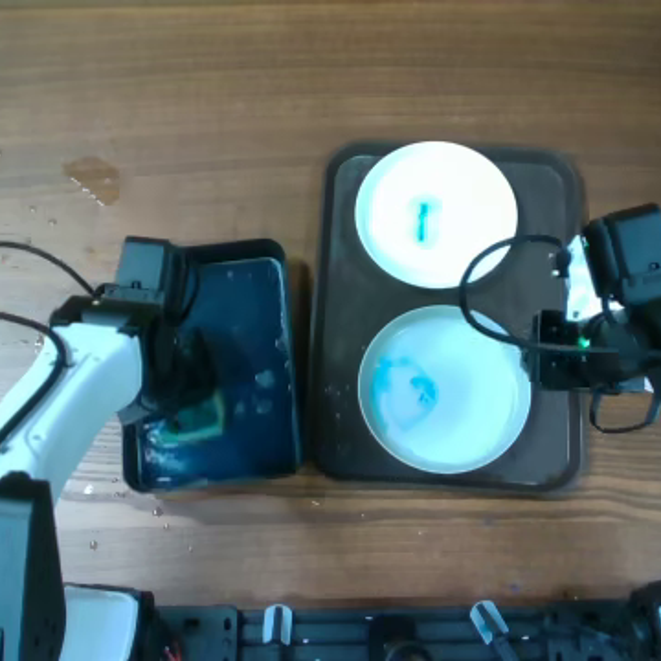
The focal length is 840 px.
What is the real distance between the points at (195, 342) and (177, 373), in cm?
6.8
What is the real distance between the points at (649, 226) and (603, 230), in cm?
3.5
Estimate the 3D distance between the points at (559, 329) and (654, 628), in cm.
26.0
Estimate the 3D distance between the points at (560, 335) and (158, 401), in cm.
36.8
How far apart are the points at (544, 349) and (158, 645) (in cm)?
41.9
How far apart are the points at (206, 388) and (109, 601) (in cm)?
22.4
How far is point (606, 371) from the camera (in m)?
0.670
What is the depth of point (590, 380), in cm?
70.7
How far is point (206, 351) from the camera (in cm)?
80.8
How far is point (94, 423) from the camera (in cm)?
55.9
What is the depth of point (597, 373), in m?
0.684
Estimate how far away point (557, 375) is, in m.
0.711
